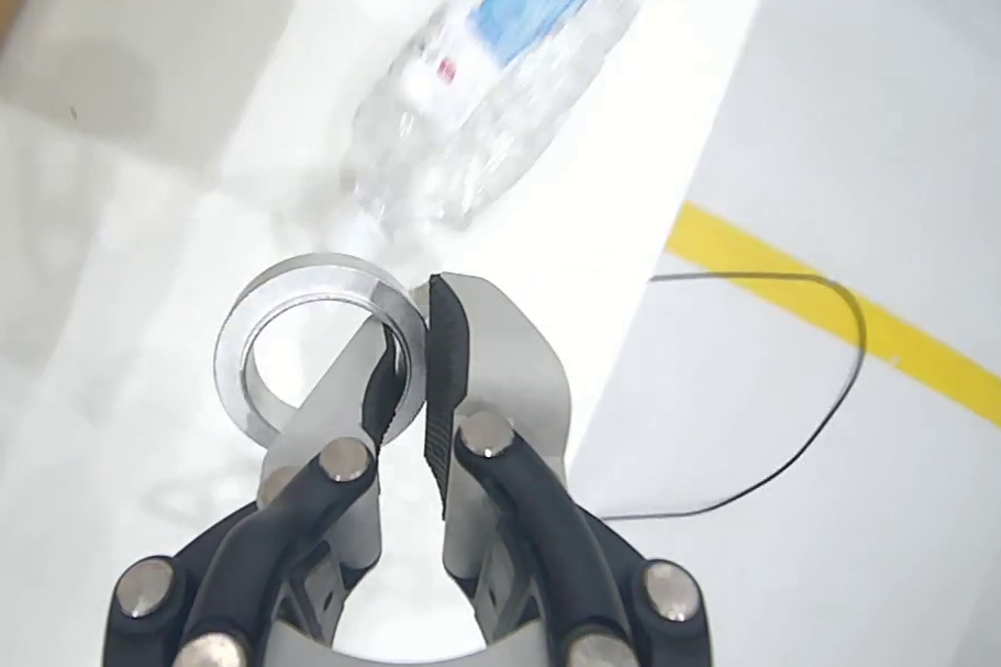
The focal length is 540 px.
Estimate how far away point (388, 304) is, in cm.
12.5
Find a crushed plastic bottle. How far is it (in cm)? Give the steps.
Pixel: (477, 96)
Endpoints: (420, 29), (551, 141)
Size in pixels = sqrt((551 - 420)^2 + (141 - 29)^2) = 172 px
Physical size: about 7.7 cm
Depth = focal length * physical size / size in pixels = 540 * 7.7 / 172 = 24.2 cm
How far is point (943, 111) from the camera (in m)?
1.106
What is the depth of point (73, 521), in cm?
24.9
